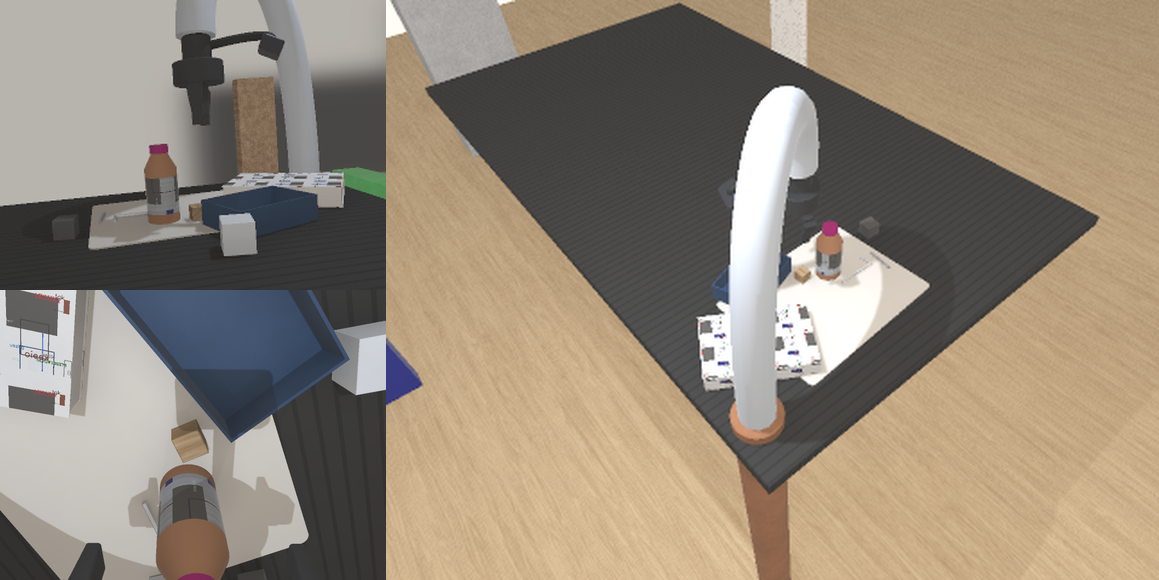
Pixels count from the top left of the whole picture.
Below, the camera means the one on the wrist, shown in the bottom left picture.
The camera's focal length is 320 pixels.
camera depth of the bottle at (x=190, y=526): 0.217 meters
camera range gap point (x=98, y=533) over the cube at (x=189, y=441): 0.066 meters
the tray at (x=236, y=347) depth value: 0.242 meters
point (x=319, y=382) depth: 0.264 meters
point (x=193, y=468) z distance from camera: 0.284 meters
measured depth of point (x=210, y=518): 0.230 meters
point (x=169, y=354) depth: 0.235 meters
